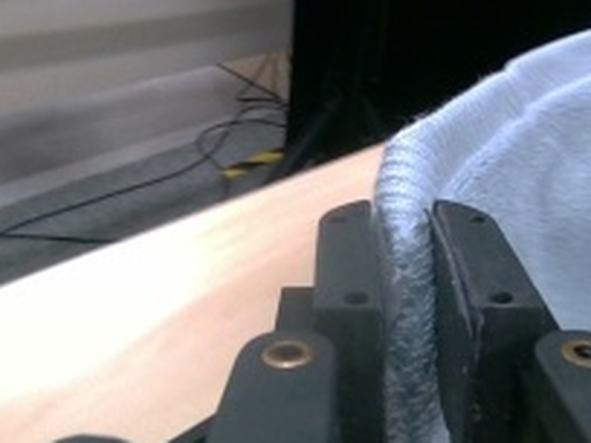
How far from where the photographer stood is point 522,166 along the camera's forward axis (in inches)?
6.09

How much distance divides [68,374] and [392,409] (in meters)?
0.346

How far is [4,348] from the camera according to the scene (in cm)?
40.6

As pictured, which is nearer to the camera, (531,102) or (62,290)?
(531,102)

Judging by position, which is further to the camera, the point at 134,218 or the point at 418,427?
the point at 134,218

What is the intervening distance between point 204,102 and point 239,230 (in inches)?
69.84

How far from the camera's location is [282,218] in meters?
0.553

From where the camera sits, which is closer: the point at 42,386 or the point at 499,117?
the point at 499,117

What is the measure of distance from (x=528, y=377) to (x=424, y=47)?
1562mm

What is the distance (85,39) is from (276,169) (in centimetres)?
58.0

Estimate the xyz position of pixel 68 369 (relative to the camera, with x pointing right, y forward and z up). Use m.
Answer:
(-0.139, 0.398, -0.091)

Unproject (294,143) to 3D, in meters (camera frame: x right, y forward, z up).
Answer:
(0.000, 1.729, 0.215)

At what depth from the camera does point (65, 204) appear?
1.656 metres

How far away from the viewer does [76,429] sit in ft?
1.189

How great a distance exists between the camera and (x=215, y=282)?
476 millimetres

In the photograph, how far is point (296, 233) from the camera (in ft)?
1.758

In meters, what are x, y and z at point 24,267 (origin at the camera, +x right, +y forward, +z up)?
(-0.596, 1.439, -0.102)

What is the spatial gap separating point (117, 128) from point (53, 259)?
25.98 inches

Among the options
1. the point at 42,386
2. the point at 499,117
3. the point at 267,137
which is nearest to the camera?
the point at 499,117

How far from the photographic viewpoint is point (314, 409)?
2.44 inches

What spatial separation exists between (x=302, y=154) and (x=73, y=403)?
1382mm

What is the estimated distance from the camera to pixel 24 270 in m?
1.434

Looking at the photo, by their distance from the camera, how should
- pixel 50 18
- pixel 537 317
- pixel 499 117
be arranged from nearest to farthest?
1. pixel 537 317
2. pixel 499 117
3. pixel 50 18
